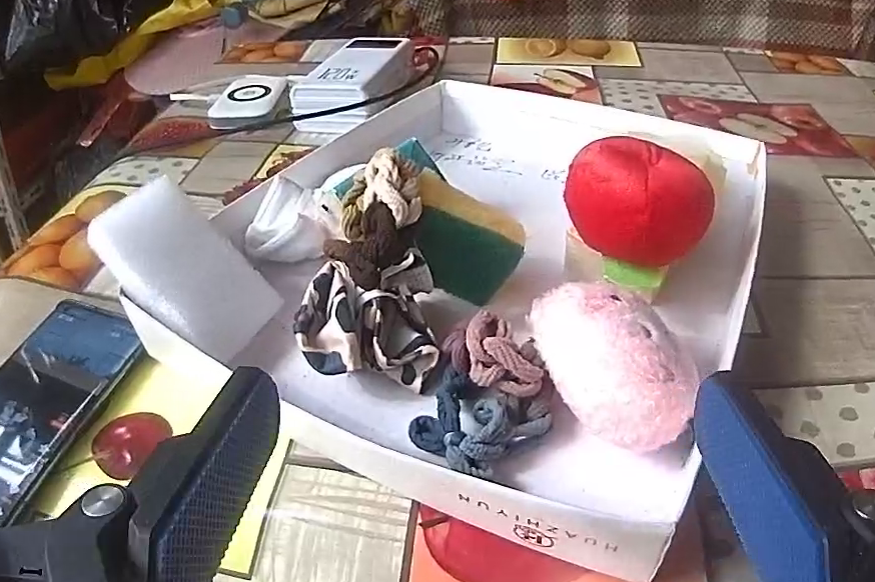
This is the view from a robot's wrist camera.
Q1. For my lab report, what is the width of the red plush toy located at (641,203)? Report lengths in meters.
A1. 0.067 m

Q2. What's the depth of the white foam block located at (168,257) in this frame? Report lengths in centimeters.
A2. 24.5 cm

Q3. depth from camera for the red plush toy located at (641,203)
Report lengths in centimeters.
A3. 25.1 cm

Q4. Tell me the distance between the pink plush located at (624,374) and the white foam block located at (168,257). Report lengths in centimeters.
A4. 19.4 cm

